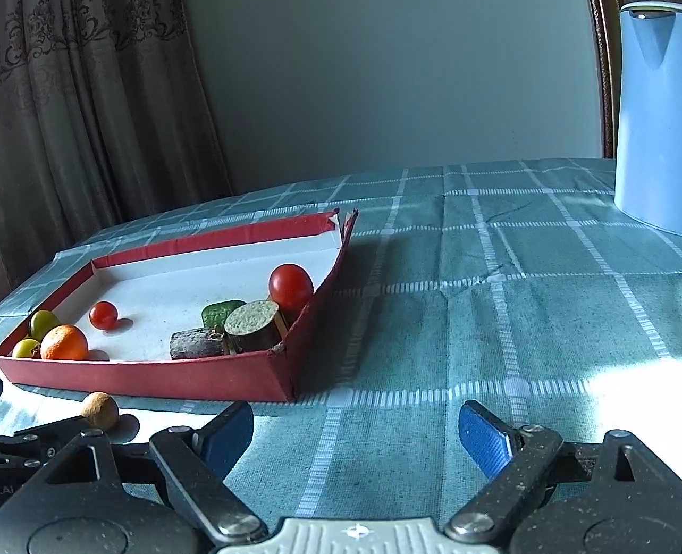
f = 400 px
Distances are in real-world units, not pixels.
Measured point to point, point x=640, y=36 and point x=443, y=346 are 34.1 centimetres apart.
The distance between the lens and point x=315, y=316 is 23.6 centimetres.
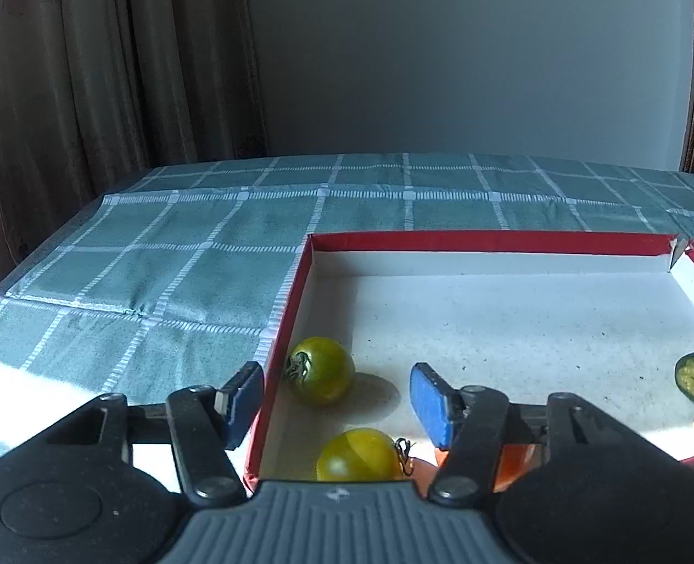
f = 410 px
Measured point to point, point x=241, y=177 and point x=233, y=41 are 78.9 centimetres apart.
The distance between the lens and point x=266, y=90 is 112.6 centimetres.
